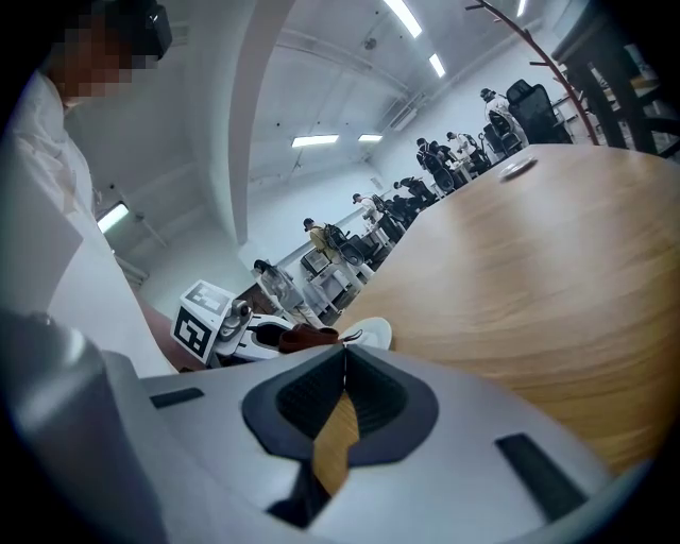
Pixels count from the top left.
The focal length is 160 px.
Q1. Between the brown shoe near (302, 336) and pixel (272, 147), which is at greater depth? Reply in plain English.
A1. Of the two, the brown shoe near (302, 336) and pixel (272, 147), the farther is pixel (272, 147).

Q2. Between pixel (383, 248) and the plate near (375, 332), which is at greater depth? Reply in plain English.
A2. Of the two, pixel (383, 248) and the plate near (375, 332), the farther is pixel (383, 248).

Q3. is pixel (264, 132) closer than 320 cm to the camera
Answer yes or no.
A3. Yes

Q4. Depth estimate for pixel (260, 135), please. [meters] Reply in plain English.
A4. The range from the camera to pixel (260, 135) is 1.857 m.

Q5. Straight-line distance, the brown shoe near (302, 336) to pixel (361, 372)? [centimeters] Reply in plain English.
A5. Straight-line distance, the brown shoe near (302, 336) to pixel (361, 372): 13.7 cm.

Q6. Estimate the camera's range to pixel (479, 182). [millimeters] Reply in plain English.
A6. From the viewpoint of this photo, pixel (479, 182) is 565 mm away.

